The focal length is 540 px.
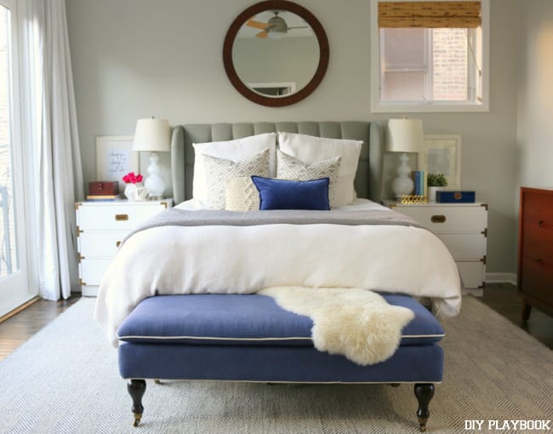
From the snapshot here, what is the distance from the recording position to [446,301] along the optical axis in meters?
2.40

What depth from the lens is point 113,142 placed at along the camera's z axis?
4496mm

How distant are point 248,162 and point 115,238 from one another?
120 centimetres

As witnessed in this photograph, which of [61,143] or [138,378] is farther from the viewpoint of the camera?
[61,143]

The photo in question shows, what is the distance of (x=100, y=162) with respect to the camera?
450 centimetres

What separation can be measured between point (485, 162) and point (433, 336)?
2896 mm

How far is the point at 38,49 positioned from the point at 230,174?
1.74 meters

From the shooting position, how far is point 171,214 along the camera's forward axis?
9.98 ft

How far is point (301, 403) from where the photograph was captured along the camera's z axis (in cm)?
231

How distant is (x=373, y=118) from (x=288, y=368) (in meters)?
2.92

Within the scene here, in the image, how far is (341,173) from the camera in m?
3.96

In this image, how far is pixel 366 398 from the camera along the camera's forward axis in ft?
7.73

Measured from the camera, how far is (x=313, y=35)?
4.40 meters

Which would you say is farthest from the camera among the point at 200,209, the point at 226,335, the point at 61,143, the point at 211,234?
the point at 61,143

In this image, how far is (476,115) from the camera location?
4480mm

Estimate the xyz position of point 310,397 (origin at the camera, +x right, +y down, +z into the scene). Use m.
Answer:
(0.15, 0.79, 2.36)

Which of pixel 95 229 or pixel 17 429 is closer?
pixel 17 429

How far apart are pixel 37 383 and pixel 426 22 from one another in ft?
12.6

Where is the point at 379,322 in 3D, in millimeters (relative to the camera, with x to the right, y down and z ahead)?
(382, 388, 1988)

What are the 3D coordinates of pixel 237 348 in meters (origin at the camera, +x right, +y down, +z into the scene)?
(-0.15, 0.50, 2.04)

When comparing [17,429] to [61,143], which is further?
[61,143]

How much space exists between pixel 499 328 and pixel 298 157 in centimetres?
177

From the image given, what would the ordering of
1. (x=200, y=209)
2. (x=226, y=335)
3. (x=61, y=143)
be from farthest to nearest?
(x=61, y=143), (x=200, y=209), (x=226, y=335)
